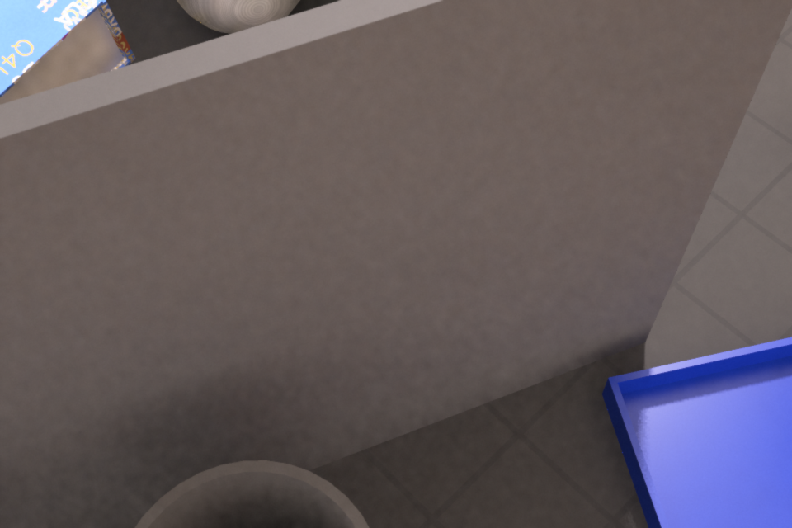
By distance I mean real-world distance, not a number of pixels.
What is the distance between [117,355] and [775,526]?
238 mm

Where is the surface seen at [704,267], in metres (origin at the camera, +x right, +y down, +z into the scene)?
(0.127, 0.002, 0.403)

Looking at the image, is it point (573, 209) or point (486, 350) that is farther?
point (486, 350)

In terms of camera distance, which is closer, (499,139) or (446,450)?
(499,139)

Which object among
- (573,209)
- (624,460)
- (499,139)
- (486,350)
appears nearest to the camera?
(499,139)

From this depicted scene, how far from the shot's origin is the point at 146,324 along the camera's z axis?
23.9cm

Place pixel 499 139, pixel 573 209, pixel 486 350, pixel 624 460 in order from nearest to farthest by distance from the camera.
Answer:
pixel 499 139
pixel 573 209
pixel 486 350
pixel 624 460

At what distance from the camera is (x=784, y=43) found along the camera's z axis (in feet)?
1.512

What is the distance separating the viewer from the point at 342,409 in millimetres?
329

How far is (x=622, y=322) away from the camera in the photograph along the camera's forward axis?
0.359 meters

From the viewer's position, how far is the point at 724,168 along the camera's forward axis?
1.400 feet

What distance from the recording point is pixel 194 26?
18.68 inches

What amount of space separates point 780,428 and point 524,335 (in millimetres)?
110

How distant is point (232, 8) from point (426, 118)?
0.246 meters

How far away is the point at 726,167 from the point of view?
42.7cm

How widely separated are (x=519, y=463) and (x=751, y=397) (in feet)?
0.301

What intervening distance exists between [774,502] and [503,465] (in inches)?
3.81

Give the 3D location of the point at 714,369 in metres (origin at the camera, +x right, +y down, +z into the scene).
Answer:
(0.121, 0.040, 0.373)

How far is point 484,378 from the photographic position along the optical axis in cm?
35.4

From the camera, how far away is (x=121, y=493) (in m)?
0.319

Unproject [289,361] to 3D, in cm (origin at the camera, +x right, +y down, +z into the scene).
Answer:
(-3.1, 2.8, 28.4)

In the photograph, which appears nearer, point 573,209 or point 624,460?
point 573,209

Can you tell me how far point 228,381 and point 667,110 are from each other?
140mm
